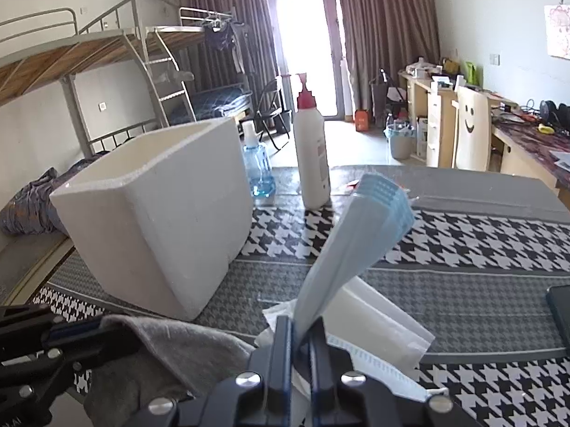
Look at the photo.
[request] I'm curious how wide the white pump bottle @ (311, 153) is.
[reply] That'd be about 4.2cm.
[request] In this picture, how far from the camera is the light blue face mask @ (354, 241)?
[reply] The camera is 11.5cm from the light blue face mask @ (354, 241).
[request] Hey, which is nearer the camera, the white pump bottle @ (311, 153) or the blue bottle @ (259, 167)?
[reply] The white pump bottle is the nearer one.
